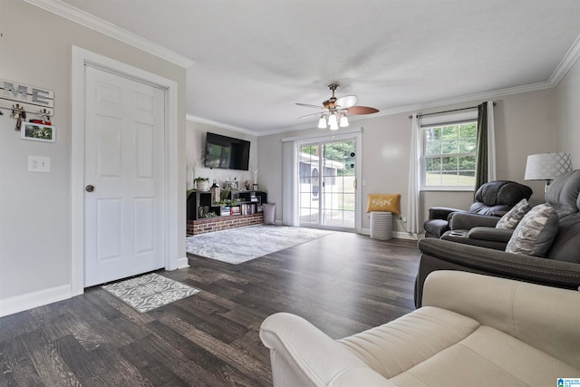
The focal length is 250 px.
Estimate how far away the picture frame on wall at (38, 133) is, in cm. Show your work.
Endpoints: (20, 130), (55, 134)
True span ≈ 28.5 cm
Span in pixels = √((55 - 20)² + (134 - 130)²) = 35 px
Depth = focal length · true span / span in pixels = 250 · 28.5 / 35 = 203.6 cm
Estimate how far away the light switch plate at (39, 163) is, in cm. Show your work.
Endpoints: (27, 164), (50, 164)
True span ≈ 18.5 cm
Span in pixels = 50 - 27 = 23 px
Depth = focal length · true span / span in pixels = 250 · 18.5 / 23 = 201.1 cm
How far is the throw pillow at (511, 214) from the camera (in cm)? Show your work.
Endpoints: (496, 228), (527, 200)
True span ≈ 36.3 cm
Span in pixels = √((527 - 496)² + (228 - 200)²) = 42 px
Depth = focal length · true span / span in pixels = 250 · 36.3 / 42 = 216.1 cm
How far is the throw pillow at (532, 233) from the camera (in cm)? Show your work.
Endpoints: (548, 203), (522, 254)
True span ≈ 31.9 cm
Span in pixels = √((548 - 522)² + (254 - 203)²) = 57 px
Depth = focal length · true span / span in pixels = 250 · 31.9 / 57 = 139.9 cm
